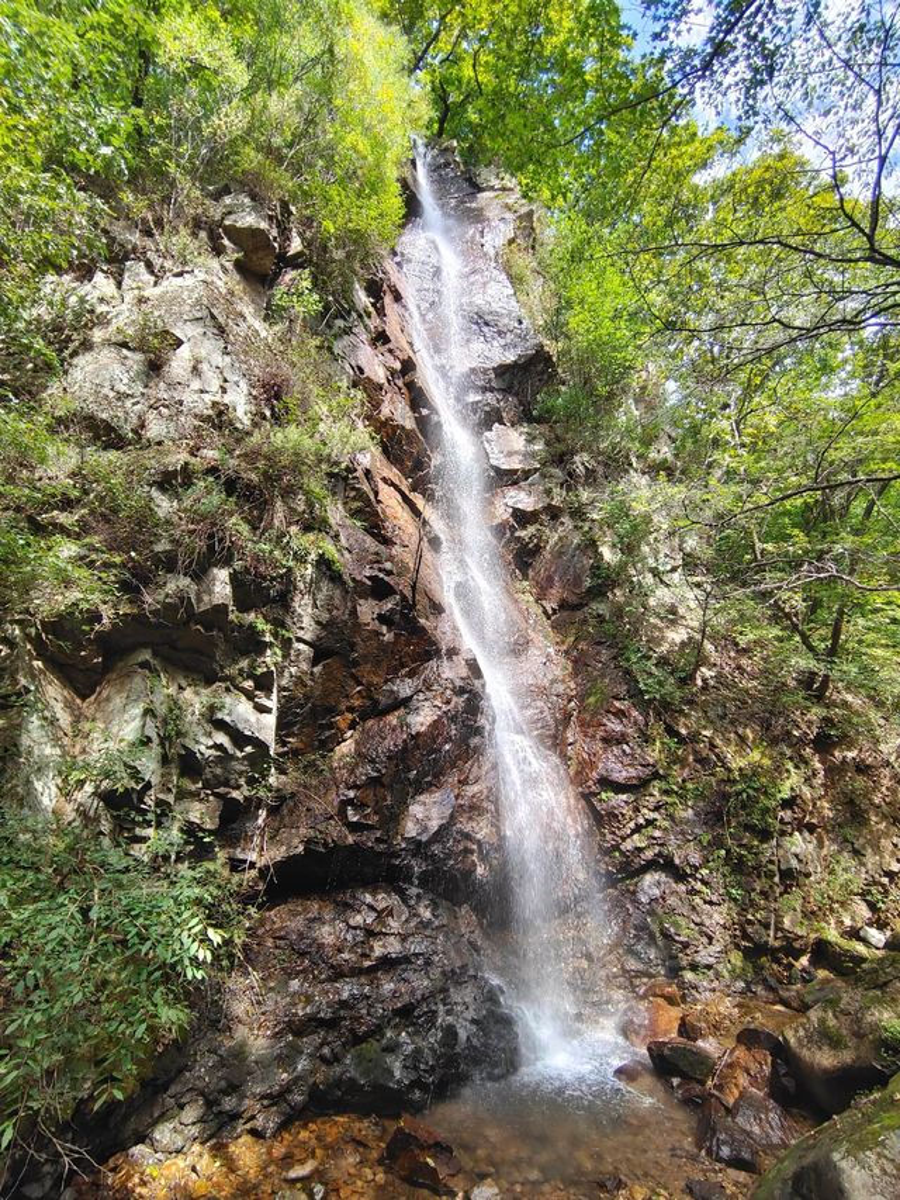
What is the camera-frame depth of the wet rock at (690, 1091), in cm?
499.6
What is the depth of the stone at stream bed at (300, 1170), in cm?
383.2
